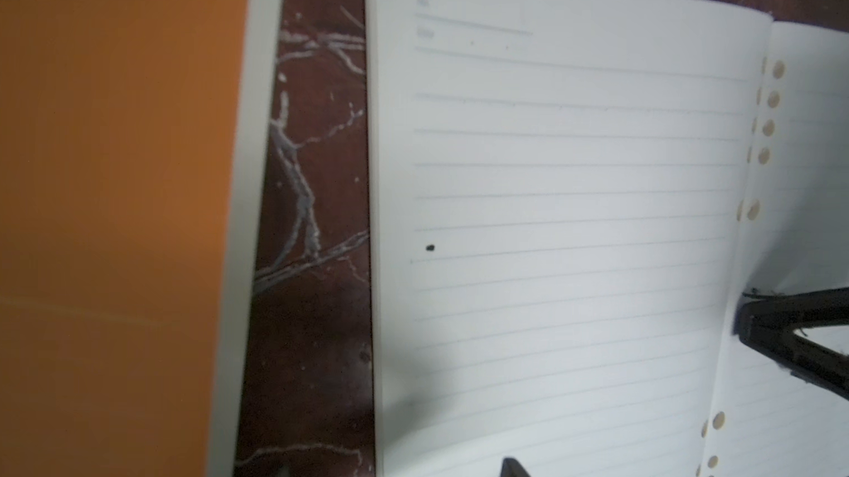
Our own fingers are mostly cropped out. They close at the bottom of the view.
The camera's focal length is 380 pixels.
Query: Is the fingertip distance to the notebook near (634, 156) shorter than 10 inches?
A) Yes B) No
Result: A
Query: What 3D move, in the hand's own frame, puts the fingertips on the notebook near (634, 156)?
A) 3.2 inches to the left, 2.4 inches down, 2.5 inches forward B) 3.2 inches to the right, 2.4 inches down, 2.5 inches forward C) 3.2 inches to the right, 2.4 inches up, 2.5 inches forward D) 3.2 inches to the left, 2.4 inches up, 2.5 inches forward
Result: C
